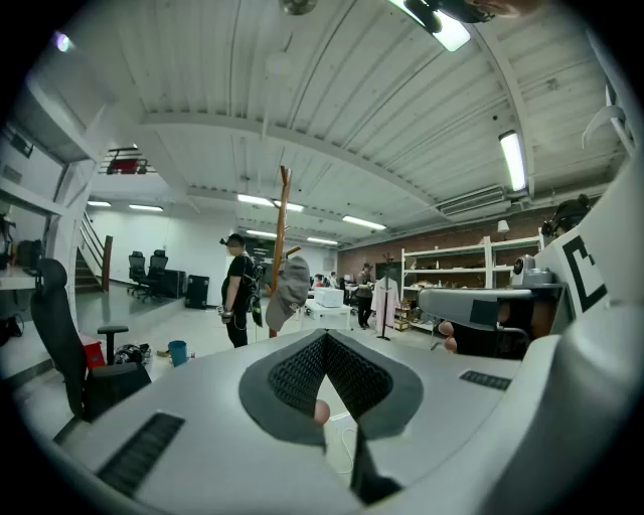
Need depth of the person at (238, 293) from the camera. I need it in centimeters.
149.8 cm

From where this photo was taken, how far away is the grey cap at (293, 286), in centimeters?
51.1 cm

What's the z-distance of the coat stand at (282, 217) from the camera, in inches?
23.7 in

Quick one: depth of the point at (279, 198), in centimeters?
322.8 cm

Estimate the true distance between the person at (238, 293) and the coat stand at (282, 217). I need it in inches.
50.8 in

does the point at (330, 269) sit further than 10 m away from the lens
nope

